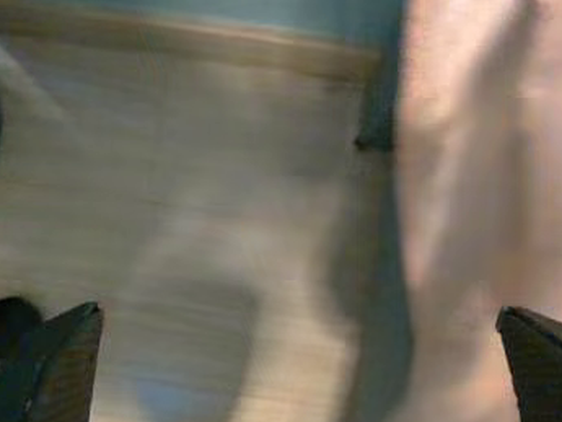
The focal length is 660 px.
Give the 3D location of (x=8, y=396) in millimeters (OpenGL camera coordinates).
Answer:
(-32, -22, -75)

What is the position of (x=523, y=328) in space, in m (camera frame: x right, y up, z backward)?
(0.039, -0.019, -0.106)

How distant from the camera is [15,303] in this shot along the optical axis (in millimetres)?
648

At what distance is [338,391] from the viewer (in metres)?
0.677

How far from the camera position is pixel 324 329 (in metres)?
0.692

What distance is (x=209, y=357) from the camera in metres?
0.677

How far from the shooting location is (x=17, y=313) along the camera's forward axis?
2.100 feet

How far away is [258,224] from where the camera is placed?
0.715 metres

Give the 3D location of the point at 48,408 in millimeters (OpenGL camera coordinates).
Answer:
(-29, -24, -78)

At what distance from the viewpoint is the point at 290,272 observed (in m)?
0.704

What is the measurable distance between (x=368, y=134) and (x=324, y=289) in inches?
6.74

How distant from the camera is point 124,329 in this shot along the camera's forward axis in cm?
67.5

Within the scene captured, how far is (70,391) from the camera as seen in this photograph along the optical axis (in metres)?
0.088
